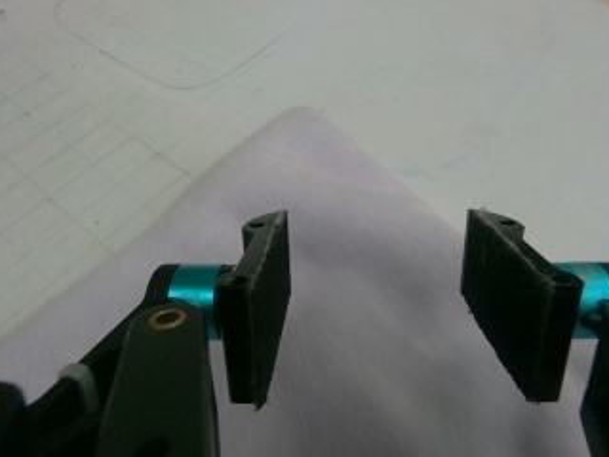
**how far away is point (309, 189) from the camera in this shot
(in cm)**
19.1 cm

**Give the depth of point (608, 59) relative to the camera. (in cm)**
22.6 cm

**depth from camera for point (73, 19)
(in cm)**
27.2 cm

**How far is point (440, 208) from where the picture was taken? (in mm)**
181 mm

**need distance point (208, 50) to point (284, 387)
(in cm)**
19.8 cm

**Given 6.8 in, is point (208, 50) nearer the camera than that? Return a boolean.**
False

